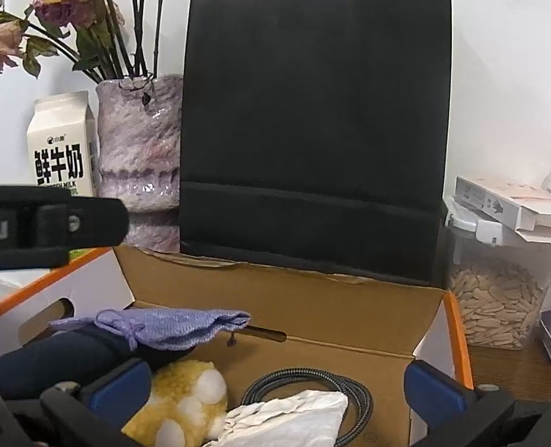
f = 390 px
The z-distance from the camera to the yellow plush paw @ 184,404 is 191 millimetres.
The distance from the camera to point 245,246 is 384 millimetres.
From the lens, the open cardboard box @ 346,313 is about 315 millimetres away.
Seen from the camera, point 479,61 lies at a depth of 354 millimetres.
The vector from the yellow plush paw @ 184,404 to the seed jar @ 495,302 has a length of 279 millimetres.
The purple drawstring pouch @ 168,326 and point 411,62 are 262 millimetres apart.
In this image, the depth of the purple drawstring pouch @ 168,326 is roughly 221 millimetres.
